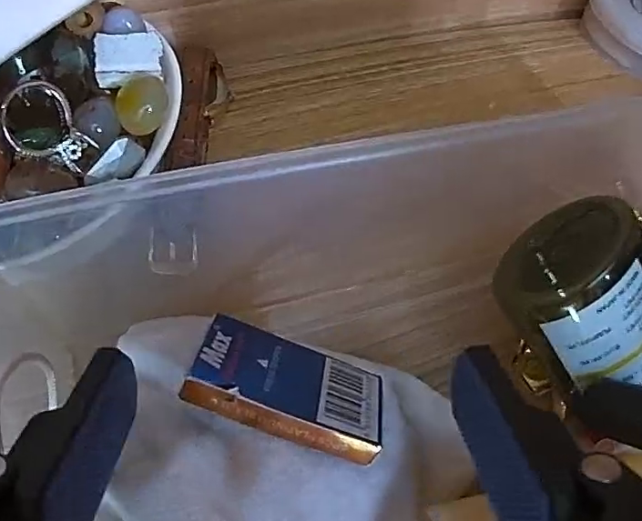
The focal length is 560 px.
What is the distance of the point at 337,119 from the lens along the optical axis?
0.228 metres

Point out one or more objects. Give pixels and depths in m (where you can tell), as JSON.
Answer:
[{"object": "green glass bottle", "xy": [596, 300]}, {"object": "clear plastic bin", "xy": [385, 189]}, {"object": "small blue Max box", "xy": [286, 387], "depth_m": 0.124}]

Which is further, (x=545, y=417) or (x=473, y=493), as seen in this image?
(x=473, y=493)

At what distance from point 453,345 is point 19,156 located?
0.145m

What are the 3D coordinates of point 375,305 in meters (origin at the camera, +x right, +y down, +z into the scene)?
(0.018, 0.015, 0.185)

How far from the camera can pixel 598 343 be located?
4.54 inches

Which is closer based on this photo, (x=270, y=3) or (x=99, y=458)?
(x=99, y=458)

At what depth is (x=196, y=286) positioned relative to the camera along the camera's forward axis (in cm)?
17.0

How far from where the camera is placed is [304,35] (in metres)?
0.235

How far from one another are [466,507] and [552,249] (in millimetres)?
64

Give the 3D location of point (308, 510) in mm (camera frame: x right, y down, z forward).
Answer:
(-2, 54, 111)

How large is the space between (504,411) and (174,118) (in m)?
0.115

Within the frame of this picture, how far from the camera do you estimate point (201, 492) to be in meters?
0.104

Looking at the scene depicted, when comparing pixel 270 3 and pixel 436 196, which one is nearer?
pixel 436 196

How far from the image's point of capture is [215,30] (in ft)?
0.707

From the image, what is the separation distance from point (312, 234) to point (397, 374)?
46 mm

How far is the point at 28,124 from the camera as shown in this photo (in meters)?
0.131

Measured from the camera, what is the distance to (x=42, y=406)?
0.376 feet
